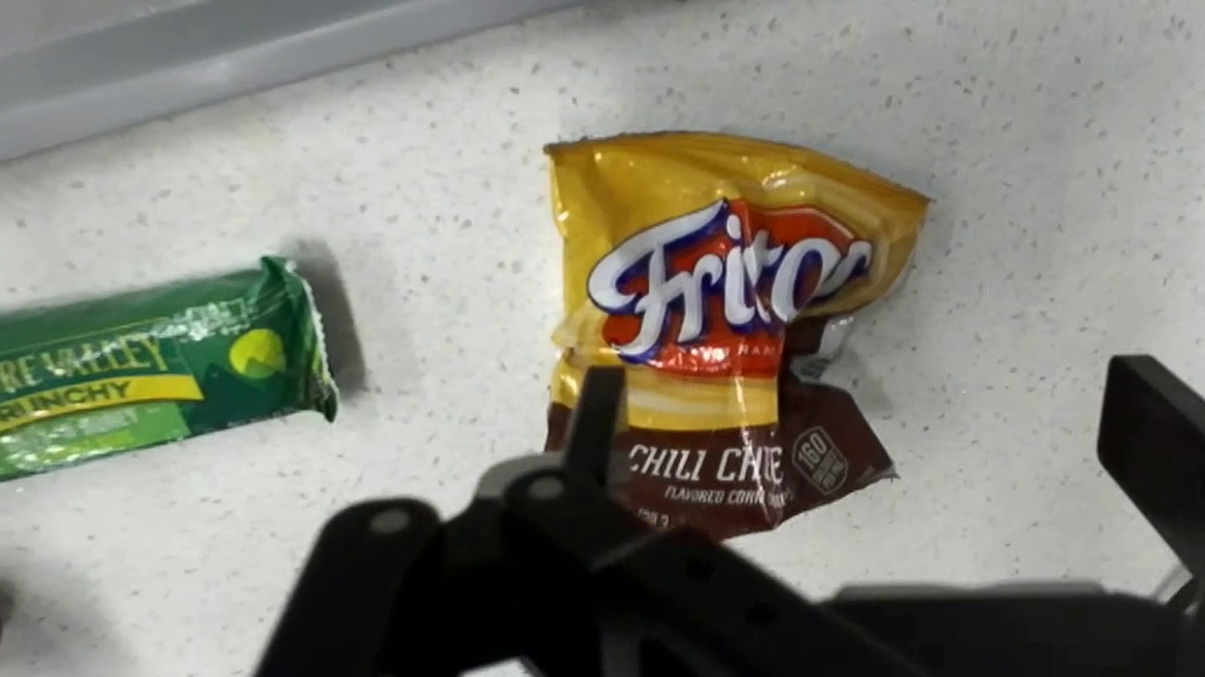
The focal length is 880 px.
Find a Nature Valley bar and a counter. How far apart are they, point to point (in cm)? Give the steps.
Nature Valley bar: at (125, 372), depth ≈ 22.9 cm
Counter: at (1069, 173), depth ≈ 28.9 cm
Offset across the image ≈ 27.7 cm
Depth offset = 28.9 - 22.9 = 6.0 cm
Distance = √(offset across the image² + depth offset²) = √(27.7² + 6.0²) = 28.3 cm
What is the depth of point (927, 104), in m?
0.267
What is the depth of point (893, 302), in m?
0.300
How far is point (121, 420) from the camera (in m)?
0.235
